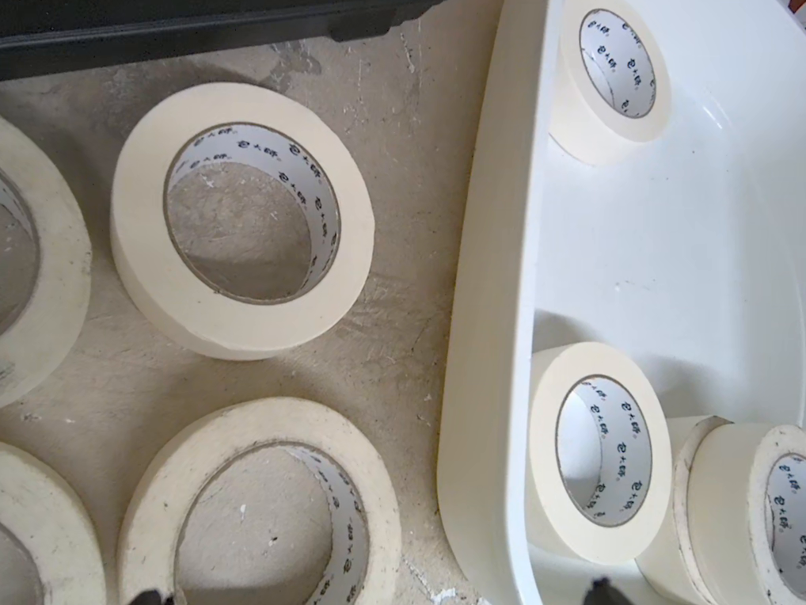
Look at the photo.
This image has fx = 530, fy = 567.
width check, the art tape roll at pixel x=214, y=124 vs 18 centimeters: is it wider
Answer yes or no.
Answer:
no
